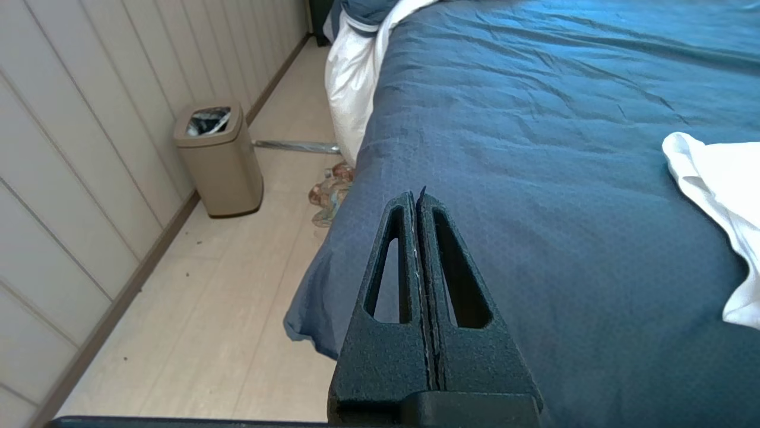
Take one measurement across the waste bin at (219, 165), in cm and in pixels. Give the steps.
Real size ≈ 31.3 cm
Endpoints: (201, 103), (235, 215)
Size in the image = √((235 − 201)² + (215 − 103)²) = 117 px
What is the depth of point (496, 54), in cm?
58.9
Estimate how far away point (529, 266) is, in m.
0.341
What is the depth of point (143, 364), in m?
0.801
